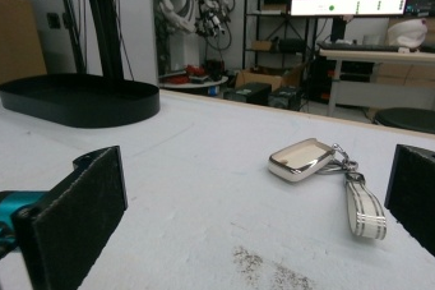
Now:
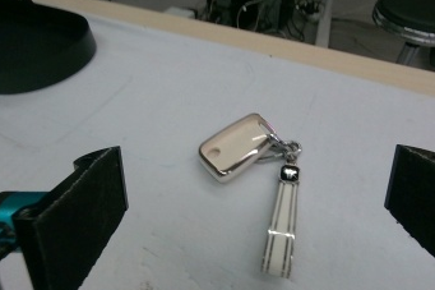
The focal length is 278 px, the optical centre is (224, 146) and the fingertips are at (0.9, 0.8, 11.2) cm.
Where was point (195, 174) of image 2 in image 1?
[266, 178]
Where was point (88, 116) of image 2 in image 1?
[160, 143]
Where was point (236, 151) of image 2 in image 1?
[303, 159]
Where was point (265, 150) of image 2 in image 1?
[327, 161]
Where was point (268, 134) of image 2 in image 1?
[329, 149]
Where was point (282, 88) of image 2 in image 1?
[326, 134]
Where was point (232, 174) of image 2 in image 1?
[303, 175]
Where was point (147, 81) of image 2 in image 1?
[208, 126]
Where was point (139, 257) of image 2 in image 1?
[228, 229]
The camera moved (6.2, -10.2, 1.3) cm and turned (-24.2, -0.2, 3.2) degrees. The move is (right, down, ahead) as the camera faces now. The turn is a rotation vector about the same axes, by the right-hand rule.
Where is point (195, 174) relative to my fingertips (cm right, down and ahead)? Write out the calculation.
Same point in image 1: (266, 178)
Lens distortion: small
Without the rotation = (266, 178) rotated by (24.2, 0.2, -3.2) degrees = (267, 55)
Parallax in y = 55 - 174 = -119 px
Pixels from centre = 55 - 146 = -91 px
Depth = (focal length * move down - pixels from centre * move ahead) / parallax = (278 * (-10.2) - (-91) * 1.3) / (-119) = (-2835.6 - (-118.3)) / (-119) = -2717.3 / (-119) = 22.8 cm
Right of the camera = (x - centre x) * depth / focal length = (195 - 224) * 22.8 / 278 = -2.4 cm
Down from the camera = (y - centre y) * depth / focal length = (174 - 146) * 22.8 / 278 = 2.3 cm
Offset = (right, down, depth) - fingertips = (-2.4, 2.3, 22.8) - (0.9, 0.8, 11.2) = (-3.3, 1.5, 11.6) cm
Is that point where the fingertips would close? no
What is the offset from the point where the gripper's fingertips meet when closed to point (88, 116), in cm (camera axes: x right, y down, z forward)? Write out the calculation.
Same point in image 1: (160, 143)
Lens distortion: small
Without the rotation = (160, 143) rotated by (24.2, 0.2, -3.2) degrees = (151, 22)
Parallax in y = 22 - 116 = -94 px
Pixels from centre = 22 - 146 = -124 px
Depth = (focal length * move down - pixels from centre * move ahead) / parallax = (278 * (-10.2) - (-124) * 1.3) / (-94) = (-2835.6 - (-161.2)) / (-94) = -2674.4 / (-94) = 28.5 cm
Right of the camera ≈ -14.1 cm
Down from the camera ≈ -3.0 cm
Offset = (right, down, depth) - fingertips = (-14.1, -3.0, 28.5) - (0.9, 0.8, 11.2) = (-15.0, -3.8, 17.3) cm
Is that point where the fingertips would close? no
